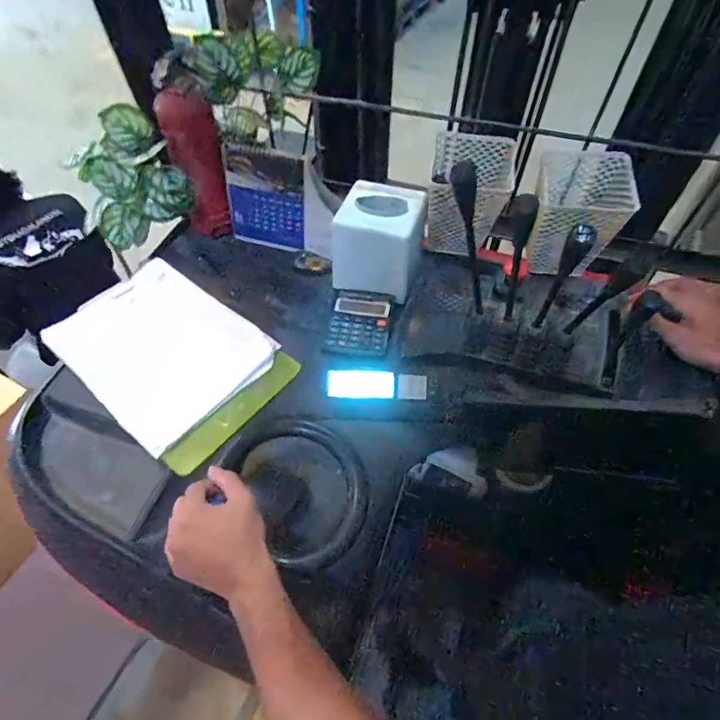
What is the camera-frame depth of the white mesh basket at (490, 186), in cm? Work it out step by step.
Edges: (466, 132), (466, 256)
Physical size across the line of sight ≈ 19.1 cm
Size in pixels = 256 - 132 = 124 px
Focal length ≈ 450 px
Depth = focal length · physical size / size in pixels = 450 · 19.1 / 124 = 69.3 cm
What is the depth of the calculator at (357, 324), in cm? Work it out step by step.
Edges: (328, 324), (390, 332)
Physical size across the line of sight ≈ 9.8 cm
Size in pixels = √((390 - 328)² + (332 - 324)²) = 63 px
Depth = focal length · physical size / size in pixels = 450 · 9.8 / 63 = 70.0 cm
